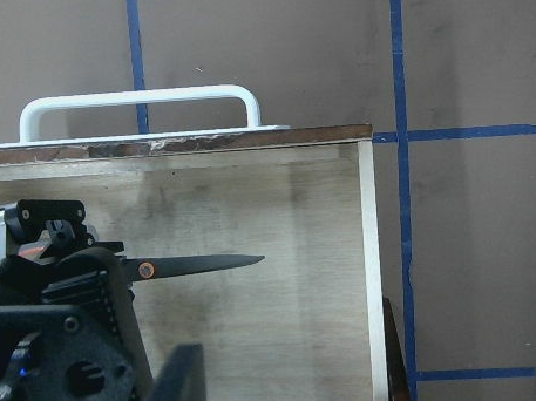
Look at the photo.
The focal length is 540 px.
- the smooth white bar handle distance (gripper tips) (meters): 0.325
